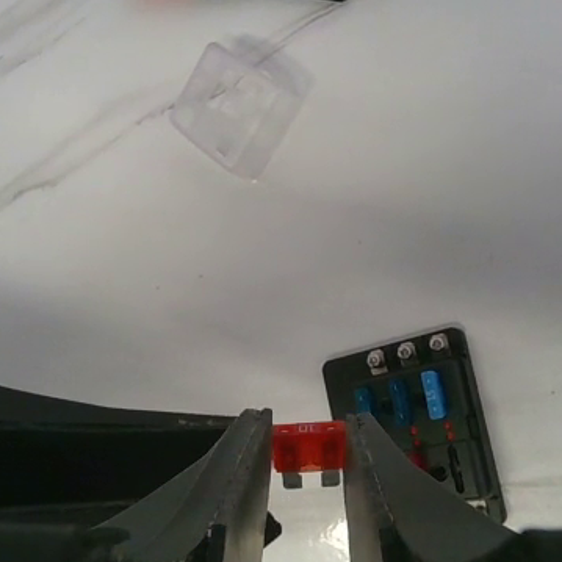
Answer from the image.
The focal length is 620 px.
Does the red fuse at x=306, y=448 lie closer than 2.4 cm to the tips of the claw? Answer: yes
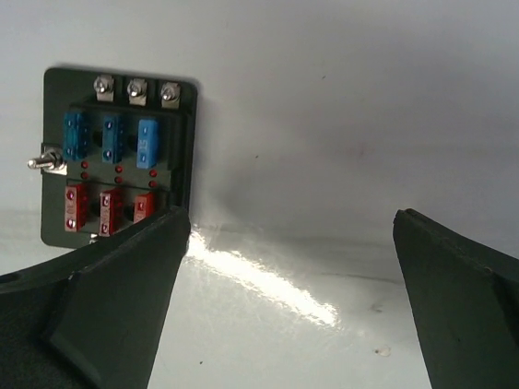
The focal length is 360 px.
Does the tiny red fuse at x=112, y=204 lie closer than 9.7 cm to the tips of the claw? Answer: yes
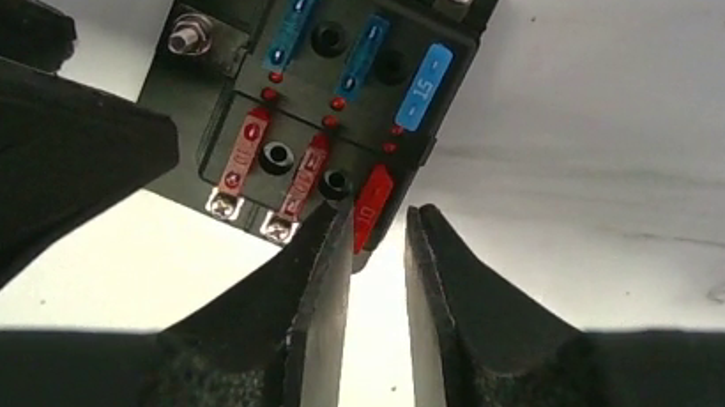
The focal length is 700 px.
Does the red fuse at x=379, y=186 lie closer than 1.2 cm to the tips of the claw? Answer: no
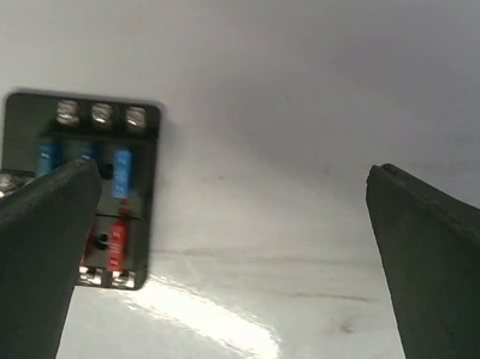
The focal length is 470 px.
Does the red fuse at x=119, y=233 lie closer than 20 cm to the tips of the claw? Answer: yes
